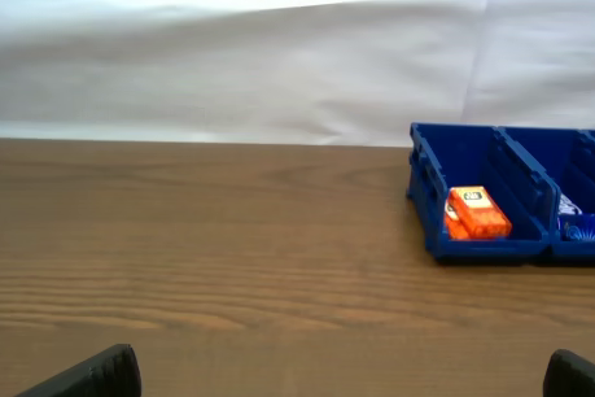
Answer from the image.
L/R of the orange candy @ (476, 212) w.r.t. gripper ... right
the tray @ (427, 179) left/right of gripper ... right
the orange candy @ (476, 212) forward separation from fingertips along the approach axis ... 0.283 m
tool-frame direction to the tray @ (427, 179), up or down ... down
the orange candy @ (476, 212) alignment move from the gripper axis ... 0.112 m right, 0.092 m down
